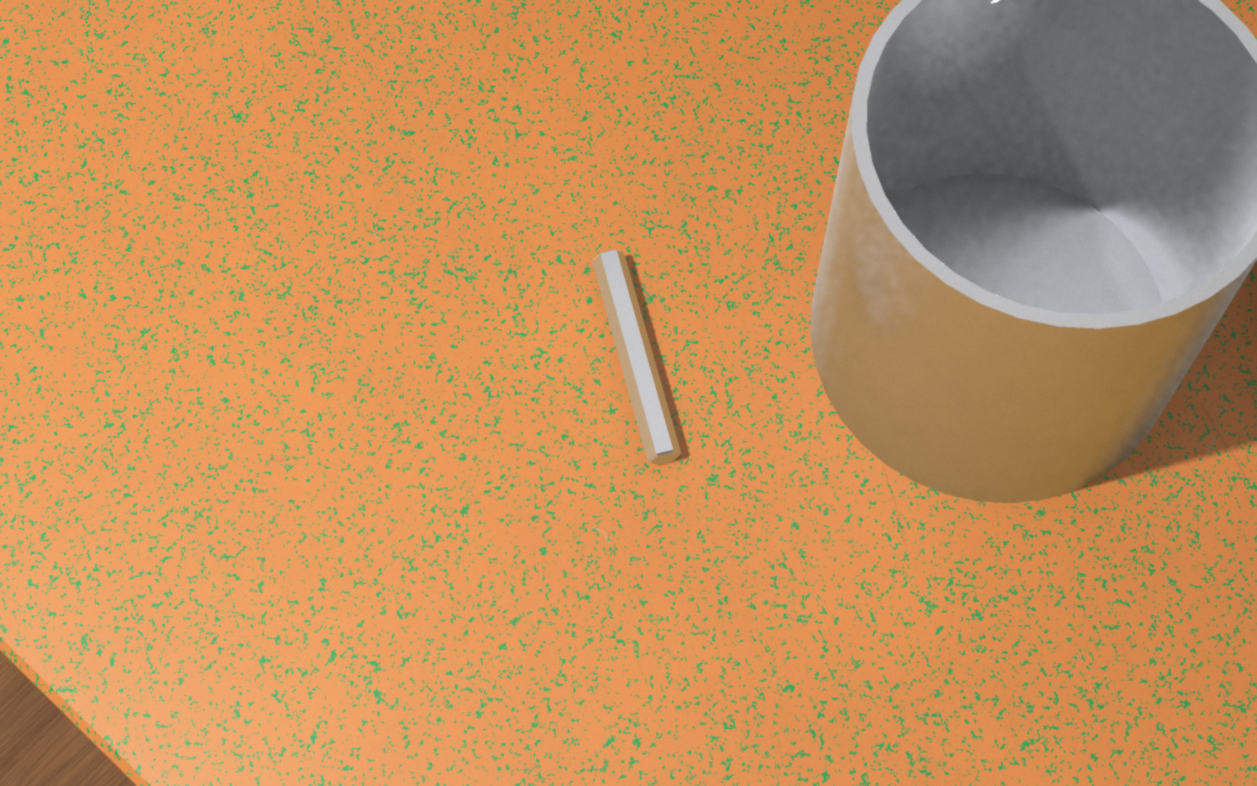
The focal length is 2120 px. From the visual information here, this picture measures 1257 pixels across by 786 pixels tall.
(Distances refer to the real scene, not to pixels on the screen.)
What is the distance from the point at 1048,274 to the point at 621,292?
0.337 feet

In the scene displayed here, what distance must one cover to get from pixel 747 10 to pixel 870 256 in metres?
0.14

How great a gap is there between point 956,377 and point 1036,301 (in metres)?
0.08

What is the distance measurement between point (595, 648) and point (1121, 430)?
12.6cm

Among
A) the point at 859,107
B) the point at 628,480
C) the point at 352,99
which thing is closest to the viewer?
the point at 859,107

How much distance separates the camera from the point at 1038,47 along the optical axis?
466 millimetres

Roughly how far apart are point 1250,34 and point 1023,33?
53 mm

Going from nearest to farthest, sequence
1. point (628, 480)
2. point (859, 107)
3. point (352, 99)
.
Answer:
1. point (859, 107)
2. point (628, 480)
3. point (352, 99)

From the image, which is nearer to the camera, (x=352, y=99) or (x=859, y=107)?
(x=859, y=107)

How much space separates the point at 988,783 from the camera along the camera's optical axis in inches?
18.29

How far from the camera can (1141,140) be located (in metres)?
0.48

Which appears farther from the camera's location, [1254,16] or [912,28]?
[1254,16]

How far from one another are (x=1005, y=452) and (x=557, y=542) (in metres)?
0.10

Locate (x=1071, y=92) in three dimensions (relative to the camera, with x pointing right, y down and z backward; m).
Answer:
(0.101, -0.068, -0.480)

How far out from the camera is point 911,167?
50.6 centimetres

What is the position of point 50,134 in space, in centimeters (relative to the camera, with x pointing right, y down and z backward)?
(-14.4, -6.4, -52.7)

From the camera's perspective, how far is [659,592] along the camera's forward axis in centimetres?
48.1

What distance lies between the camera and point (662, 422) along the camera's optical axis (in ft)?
1.61

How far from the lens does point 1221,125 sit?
0.45 metres

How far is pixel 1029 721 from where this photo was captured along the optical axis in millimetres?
470

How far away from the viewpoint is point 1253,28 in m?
0.54

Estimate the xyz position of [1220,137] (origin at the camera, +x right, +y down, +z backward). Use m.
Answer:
(0.126, -0.054, -0.450)

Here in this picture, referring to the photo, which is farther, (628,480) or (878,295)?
(628,480)
